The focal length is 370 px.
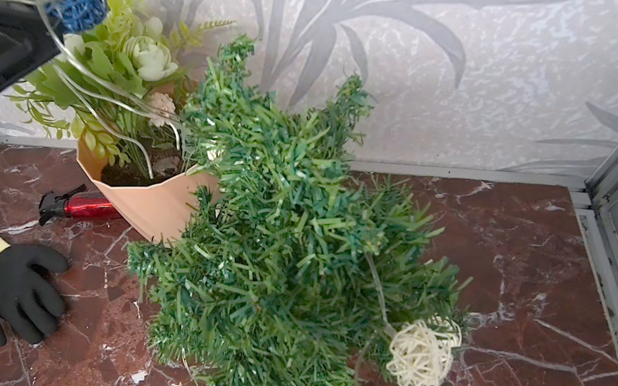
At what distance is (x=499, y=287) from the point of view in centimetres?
53.1

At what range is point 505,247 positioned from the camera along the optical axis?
22.30 inches

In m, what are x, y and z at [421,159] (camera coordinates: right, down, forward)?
(0.183, -0.051, 0.674)

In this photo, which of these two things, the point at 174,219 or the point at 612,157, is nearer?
the point at 174,219

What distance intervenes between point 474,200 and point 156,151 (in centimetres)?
48.1

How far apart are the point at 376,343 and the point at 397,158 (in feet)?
1.54

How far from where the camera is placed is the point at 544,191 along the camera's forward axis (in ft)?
2.04

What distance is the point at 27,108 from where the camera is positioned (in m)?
0.39

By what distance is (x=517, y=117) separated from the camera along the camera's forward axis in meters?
0.60

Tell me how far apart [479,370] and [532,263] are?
0.17 meters

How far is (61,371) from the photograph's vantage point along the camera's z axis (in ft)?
1.45

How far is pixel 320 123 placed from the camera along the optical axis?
0.640 feet

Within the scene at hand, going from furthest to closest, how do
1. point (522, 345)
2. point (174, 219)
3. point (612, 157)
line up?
point (612, 157), point (522, 345), point (174, 219)

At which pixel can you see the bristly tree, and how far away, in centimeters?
(277, 247), 18.7 centimeters

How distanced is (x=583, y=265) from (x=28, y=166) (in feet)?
3.10

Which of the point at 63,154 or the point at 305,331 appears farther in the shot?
the point at 63,154

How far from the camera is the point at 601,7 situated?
48.6 centimetres

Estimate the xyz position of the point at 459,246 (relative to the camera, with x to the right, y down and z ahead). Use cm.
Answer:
(20.7, 7.3, 56.7)
